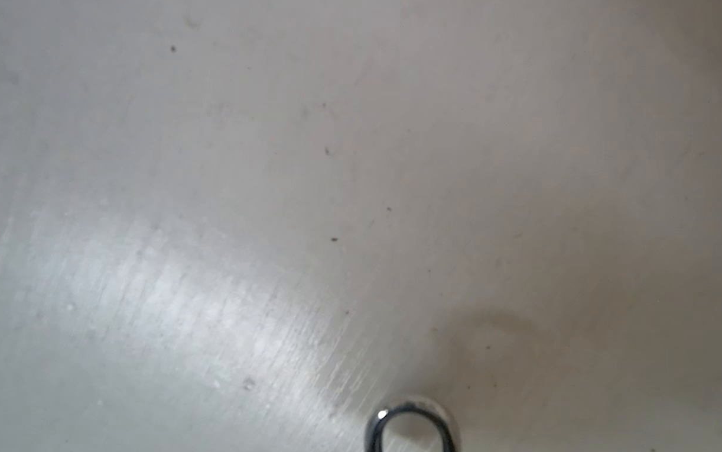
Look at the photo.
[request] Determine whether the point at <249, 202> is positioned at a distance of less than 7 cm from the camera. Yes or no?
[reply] no
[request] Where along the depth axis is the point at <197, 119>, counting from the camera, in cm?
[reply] 10.4 cm
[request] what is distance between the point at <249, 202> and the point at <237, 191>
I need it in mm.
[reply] 4 mm
